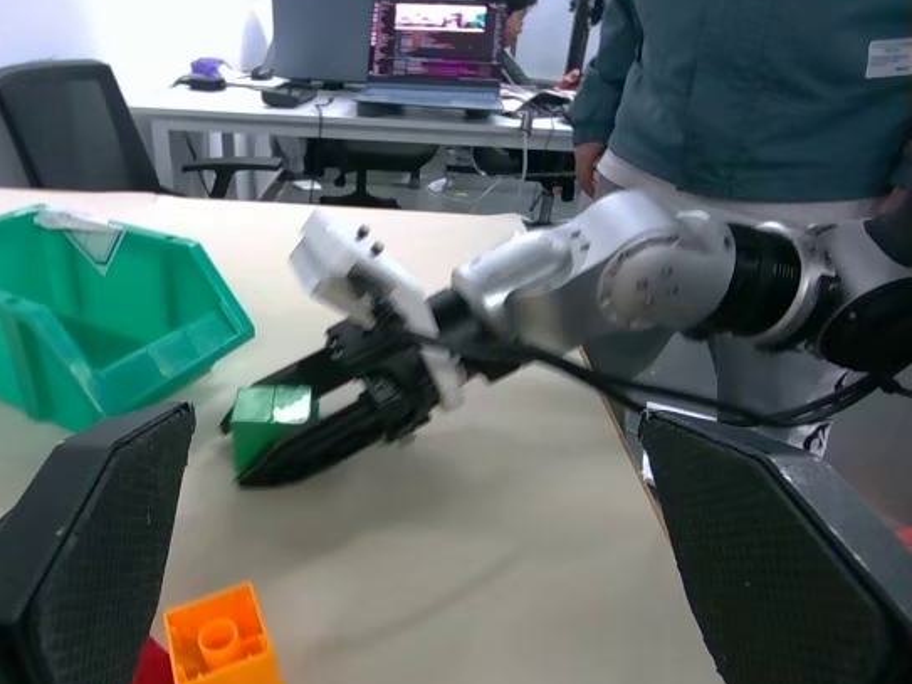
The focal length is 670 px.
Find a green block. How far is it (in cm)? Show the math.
Pixel: (267, 410)
Edges: (232, 431), (299, 427)
Apparent size = √((299 − 232)² + (431 − 427)²) = 67 px
Actual size ≈ 3.2 cm
Distance from the camera = focal length × actual size / apparent size = 670 × 3.2 / 67 = 32.0 cm
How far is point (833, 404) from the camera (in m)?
0.378
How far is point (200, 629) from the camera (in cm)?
21.8
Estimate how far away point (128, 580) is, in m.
0.075
